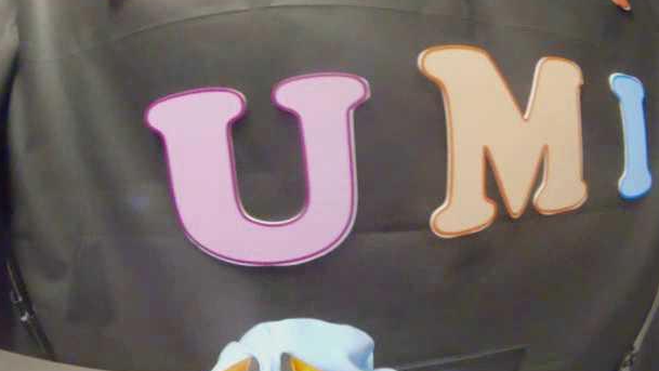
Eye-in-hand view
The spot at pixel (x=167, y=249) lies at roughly forty-nine centimetres from the camera.
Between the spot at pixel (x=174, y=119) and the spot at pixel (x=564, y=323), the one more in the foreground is the spot at pixel (x=174, y=119).
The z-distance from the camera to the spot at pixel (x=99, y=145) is forty-six centimetres.
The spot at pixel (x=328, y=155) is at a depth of forty-six centimetres.
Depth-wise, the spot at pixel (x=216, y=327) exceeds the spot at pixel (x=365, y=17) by seven centimetres.
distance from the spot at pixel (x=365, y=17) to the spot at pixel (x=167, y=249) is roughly forty-nine centimetres
